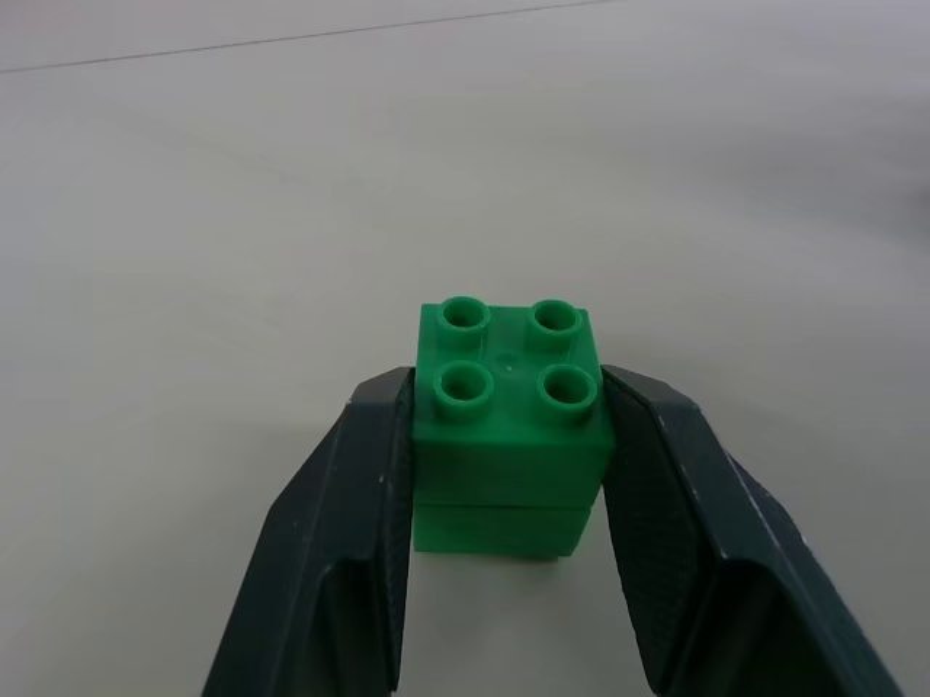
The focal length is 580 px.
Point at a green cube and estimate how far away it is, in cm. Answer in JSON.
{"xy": [506, 420], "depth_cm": 8.8}
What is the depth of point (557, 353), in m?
0.10
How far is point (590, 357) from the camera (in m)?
0.10
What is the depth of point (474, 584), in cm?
10.1
